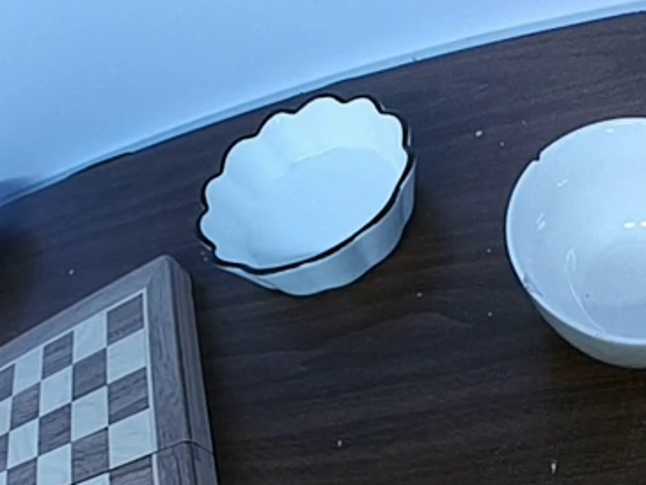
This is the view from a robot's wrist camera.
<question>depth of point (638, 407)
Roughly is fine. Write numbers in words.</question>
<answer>Twenty-four centimetres</answer>
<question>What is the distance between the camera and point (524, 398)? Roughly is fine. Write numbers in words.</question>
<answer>Twenty-seven centimetres</answer>
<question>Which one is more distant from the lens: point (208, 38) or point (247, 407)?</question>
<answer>Point (208, 38)</answer>
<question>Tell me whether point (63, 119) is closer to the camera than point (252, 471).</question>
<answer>No</answer>
